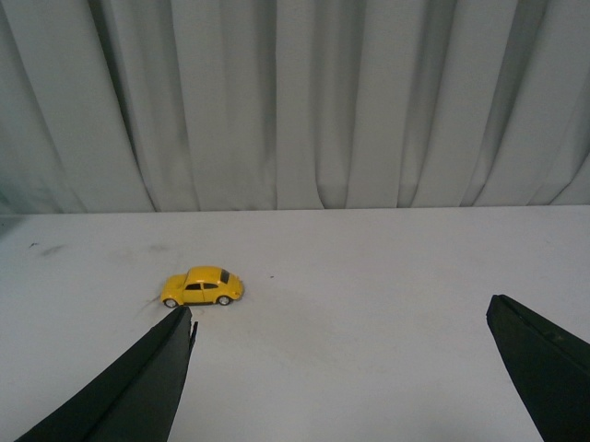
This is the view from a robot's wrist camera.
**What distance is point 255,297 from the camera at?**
Approximately 49.2 cm.

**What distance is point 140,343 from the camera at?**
Approximately 8.2 cm.

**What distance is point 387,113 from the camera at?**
Approximately 55.0 cm.

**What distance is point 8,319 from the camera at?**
Approximately 46.8 cm.

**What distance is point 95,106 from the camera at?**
Approximately 54.1 cm.

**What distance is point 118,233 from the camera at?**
Approximately 63.9 cm.

